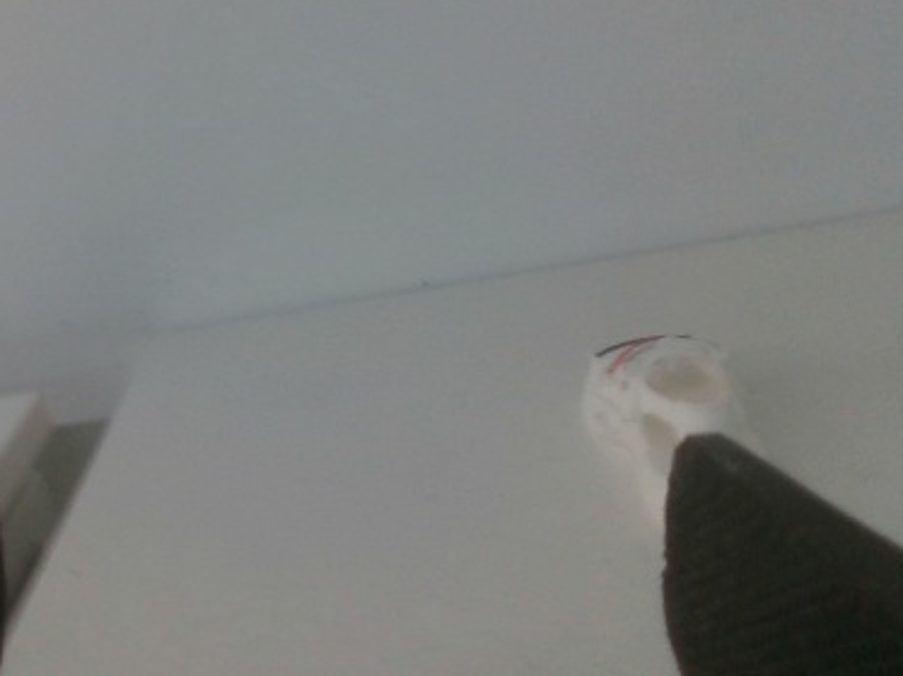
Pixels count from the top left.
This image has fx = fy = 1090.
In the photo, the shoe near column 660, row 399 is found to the right of the gripper.
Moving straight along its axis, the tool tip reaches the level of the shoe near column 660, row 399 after 0.287 m.
